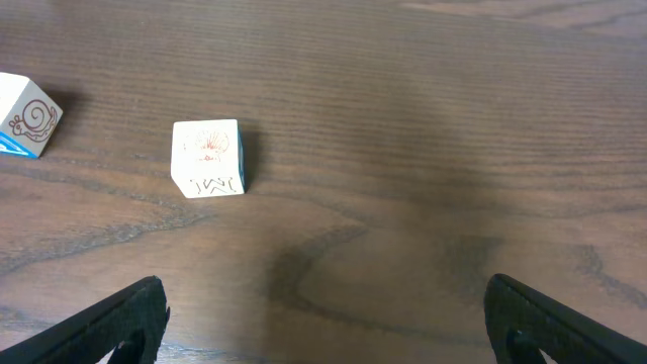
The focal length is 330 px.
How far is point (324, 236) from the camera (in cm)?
17.1
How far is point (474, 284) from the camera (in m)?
0.169
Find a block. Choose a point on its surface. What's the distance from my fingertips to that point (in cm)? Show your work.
Where the fingertips would meet: at (319, 301), depth ≈ 9.5 cm
Block: at (30, 112), depth ≈ 16.0 cm
Ahead = object depth − fingertip depth = 16.0 − 9.5 = 6.5 cm
Right of the fingertips ≈ -14.2 cm
Down from the fingertips ≈ -6.8 cm
Distance = √(ahead² + right² + down²) = √(6.5² + (-14.2)² + (-6.8)²) = 17.0 cm
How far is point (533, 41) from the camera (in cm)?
25.0
